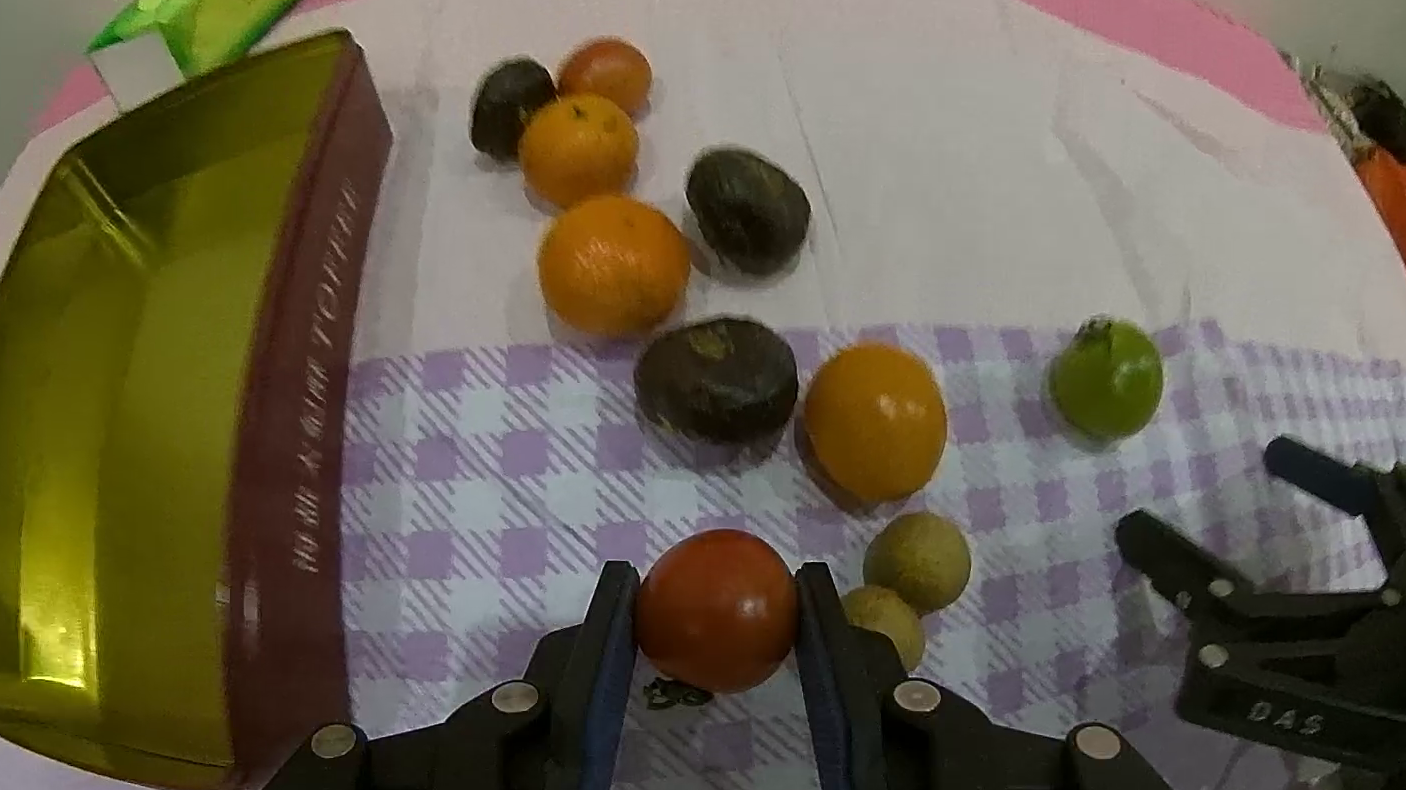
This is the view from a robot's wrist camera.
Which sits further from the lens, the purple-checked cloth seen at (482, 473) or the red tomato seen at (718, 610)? purple-checked cloth
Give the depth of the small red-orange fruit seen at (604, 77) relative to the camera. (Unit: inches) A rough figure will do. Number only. 7
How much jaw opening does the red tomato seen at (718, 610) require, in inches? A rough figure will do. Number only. 1
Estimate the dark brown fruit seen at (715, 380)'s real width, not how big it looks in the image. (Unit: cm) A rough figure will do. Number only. 4
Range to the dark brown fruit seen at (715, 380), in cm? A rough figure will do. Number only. 14
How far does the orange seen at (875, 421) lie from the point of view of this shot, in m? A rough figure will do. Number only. 0.14
